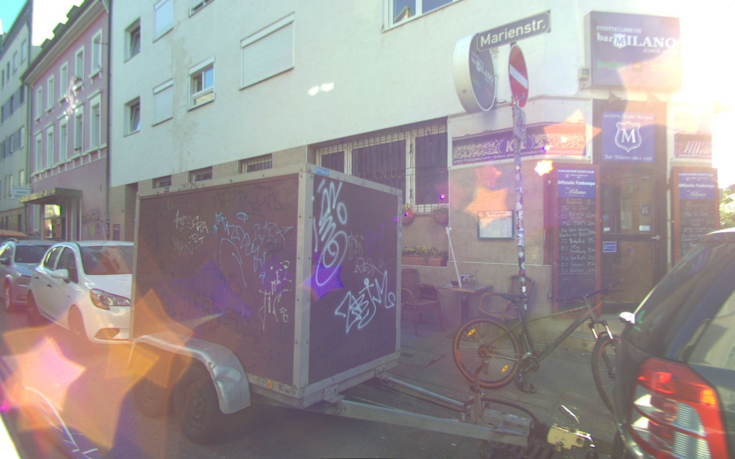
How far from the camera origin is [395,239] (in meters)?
3.47

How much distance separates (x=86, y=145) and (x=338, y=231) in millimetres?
19128

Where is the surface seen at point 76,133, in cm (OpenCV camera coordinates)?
(-1356, -438, 1817)

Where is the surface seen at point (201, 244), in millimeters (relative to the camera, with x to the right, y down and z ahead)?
(-1386, 140, 3301)

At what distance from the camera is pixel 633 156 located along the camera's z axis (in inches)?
212

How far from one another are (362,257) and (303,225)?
0.70 meters

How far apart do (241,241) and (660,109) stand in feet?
19.9

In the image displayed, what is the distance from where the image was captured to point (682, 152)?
540 cm

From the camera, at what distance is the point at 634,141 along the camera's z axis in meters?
5.40

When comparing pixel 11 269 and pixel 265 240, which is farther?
pixel 11 269

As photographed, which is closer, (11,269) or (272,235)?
(272,235)

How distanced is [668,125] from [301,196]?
5596 mm

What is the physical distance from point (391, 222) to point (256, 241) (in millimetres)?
1203

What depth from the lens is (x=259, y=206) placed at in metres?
2.82

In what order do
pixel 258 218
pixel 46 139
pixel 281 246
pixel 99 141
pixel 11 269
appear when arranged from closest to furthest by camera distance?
1. pixel 281 246
2. pixel 258 218
3. pixel 11 269
4. pixel 99 141
5. pixel 46 139

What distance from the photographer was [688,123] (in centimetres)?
542

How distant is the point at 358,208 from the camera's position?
3015 mm

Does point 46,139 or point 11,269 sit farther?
point 46,139

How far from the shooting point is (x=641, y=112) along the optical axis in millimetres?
5400

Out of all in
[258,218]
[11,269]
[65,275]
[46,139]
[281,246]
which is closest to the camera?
[281,246]

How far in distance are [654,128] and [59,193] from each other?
20.5m

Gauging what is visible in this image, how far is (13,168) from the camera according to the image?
1063 inches

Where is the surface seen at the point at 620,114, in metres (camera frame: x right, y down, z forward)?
(3.63, -1.54, 5.35)
